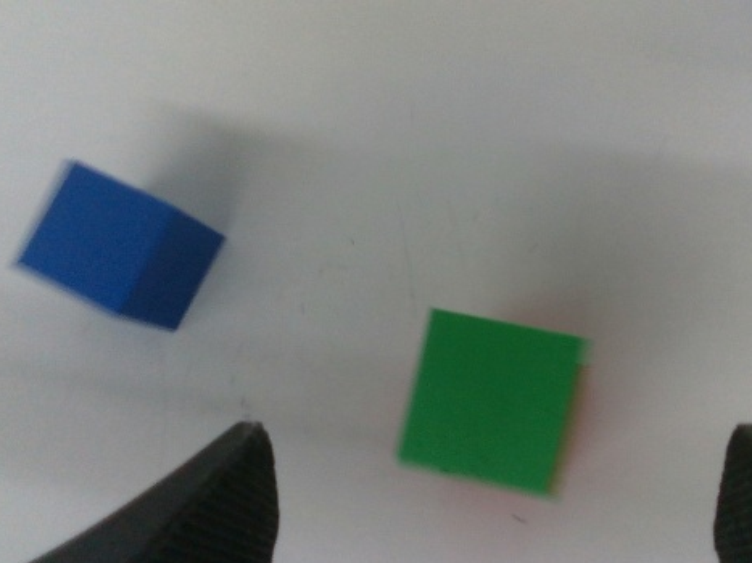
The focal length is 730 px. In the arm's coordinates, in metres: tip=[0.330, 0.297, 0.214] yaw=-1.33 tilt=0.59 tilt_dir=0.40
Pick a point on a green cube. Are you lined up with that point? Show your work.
Green cube: at (496, 378)
Spot straight below the gripper: (514, 472)
Error right in the image ≈ -0.004 m
Error up in the image ≈ 0.028 m
Image right, in the arm's axes = (cos(yaw), sin(yaw)) = (cos(-1.33), sin(-1.33)) = (0.238, -0.971)
Image up, in the arm's axes = (-sin(yaw), cos(yaw)) = (0.971, 0.238)
Move = error right × image right + error up × image up = -0.004 × (0.238, -0.971) + 0.028 × (0.971, 0.238) = (0.026, 0.011) m
Goal = tip + move = (0.330, 0.297) + (0.026, 0.011) = (0.356, 0.308) m
Length of the move = √(0.026² + 0.011²) = 0.028 m
Lined up (within 0.02 m)? 0.028 ≥ 0.02, so no
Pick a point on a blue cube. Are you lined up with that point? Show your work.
Blue cube: at (118, 246)
Spot straight below the gripper: (514, 472)
Error right in the image ≈ -0.158 m
Error up in the image ≈ 0.085 m
Image right, in the arm's axes = (cos(yaw), sin(yaw)) = (cos(-1.33), sin(-1.33)) = (0.238, -0.971)
Image up, in the arm's axes = (-sin(yaw), cos(yaw)) = (0.971, 0.238)
Move = error right × image right + error up × image up = -0.158 × (0.238, -0.971) + 0.085 × (0.971, 0.238) = (0.045, 0.174) m
Goal = tip + move = (0.330, 0.297) + (0.045, 0.174) = (0.375, 0.471) m
Length of the move = √(0.045² + 0.174²) = 0.180 m
Lined up (within 0.02 m)? 0.180 ≥ 0.02, so no
